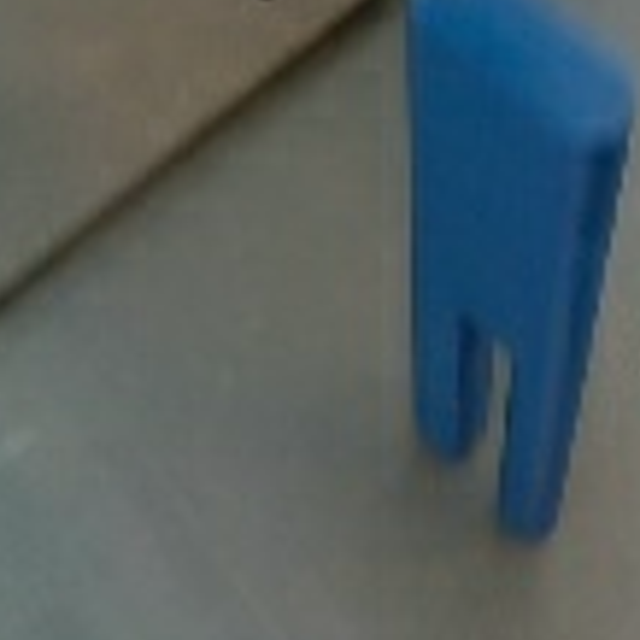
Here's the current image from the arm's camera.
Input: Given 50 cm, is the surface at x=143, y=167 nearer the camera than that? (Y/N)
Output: Y
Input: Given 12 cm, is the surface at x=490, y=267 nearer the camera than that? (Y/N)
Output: N
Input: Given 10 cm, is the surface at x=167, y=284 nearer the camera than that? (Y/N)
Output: N
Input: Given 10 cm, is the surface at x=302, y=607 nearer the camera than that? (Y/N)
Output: N
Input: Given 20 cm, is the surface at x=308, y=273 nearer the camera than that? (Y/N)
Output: N
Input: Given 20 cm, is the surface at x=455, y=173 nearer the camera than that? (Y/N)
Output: Y
